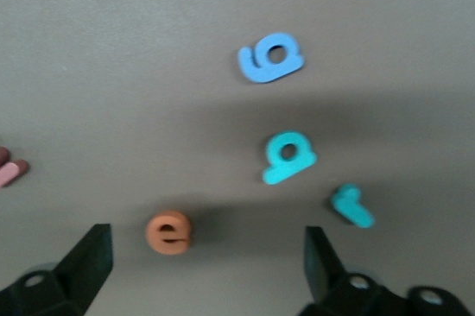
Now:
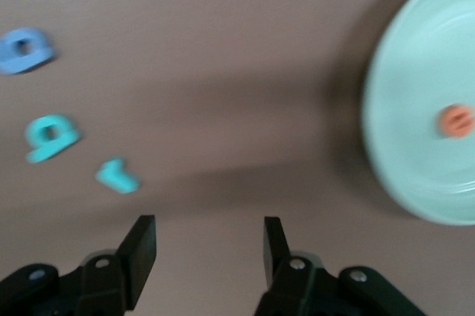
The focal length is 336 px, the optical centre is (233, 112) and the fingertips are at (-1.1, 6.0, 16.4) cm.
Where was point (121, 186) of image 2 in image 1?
[358, 220]
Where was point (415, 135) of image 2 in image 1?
out of view
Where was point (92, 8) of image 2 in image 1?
[353, 13]
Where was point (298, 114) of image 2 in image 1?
out of view
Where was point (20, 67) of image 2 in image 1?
[270, 76]
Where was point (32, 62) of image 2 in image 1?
[282, 71]
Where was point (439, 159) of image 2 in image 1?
out of view
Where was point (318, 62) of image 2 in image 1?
out of view
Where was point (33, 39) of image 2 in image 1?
[287, 46]
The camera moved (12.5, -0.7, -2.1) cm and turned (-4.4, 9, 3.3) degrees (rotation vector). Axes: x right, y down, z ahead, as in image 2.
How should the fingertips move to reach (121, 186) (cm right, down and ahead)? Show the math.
Match in image 1: (358, 220)
Lens distortion: small
Without the rotation = (358, 220) rotated by (4.4, -9, -3.3) degrees = (304, 183)
Parallax in x = 304 - 121 = 183 px
Pixels from centre = 304 - 233 = 71 px
Depth = (focal length * move right - pixels from centre * move ahead) / parallax = (336 * 12.5 - 71 * (-2.1)) / 183 = (4200 - (-149.1)) / 183 = 4349.1 / 183 = 23.8 cm
Right of the camera = (x - centre x) * depth / focal length = (121 - 233) * 23.8 / 336 = -7.9 cm
Down from the camera = (y - centre y) * depth / focal length = (186 - 112) * 23.8 / 336 = 5.2 cm
Offset = (right, down, depth) - fingertips = (-7.9, 5.2, 23.8) - (-1.1, 6.0, 16.4) = (-6.8, -0.8, 7.4) cm
Is that point where the fingertips would close? no
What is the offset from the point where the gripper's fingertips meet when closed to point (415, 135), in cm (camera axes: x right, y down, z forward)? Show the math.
Match in image 1: out of view, so can't triangulate
Depth ≈ 25.1 cm
Right of the camera ≈ 13.8 cm
Down from the camera ≈ 1.7 cm
Offset = (right, down, depth) - fingertips = (13.8, 1.7, 25.1) - (-1.1, 6.0, 16.4) = (14.9, -4.3, 8.7) cm
Is that point where the fingertips would close? no
